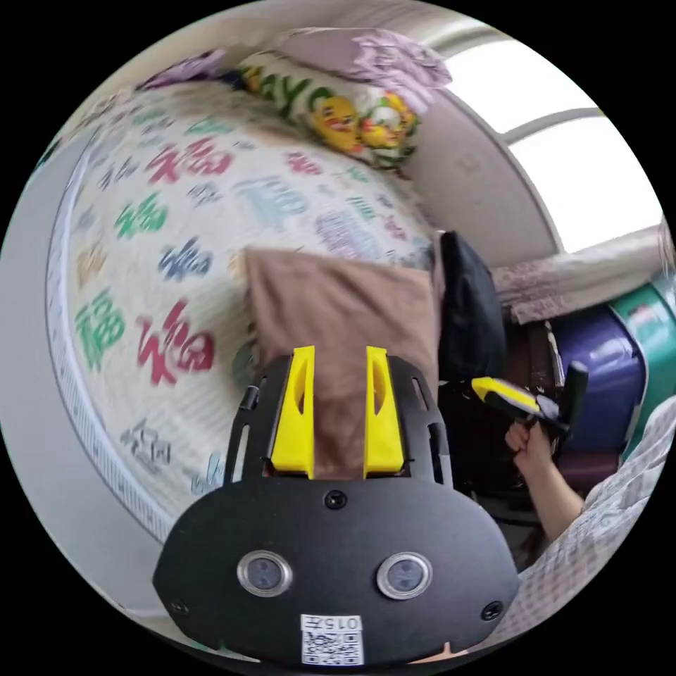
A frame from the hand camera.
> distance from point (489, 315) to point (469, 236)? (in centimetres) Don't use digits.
sixty-one centimetres
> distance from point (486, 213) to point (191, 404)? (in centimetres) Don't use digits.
one hundred nineteen centimetres
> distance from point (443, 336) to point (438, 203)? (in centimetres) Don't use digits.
eighty-one centimetres
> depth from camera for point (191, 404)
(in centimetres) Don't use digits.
twenty centimetres
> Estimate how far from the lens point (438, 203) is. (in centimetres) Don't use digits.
seventy-six centimetres
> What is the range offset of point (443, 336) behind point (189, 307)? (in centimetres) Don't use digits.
eighteen centimetres
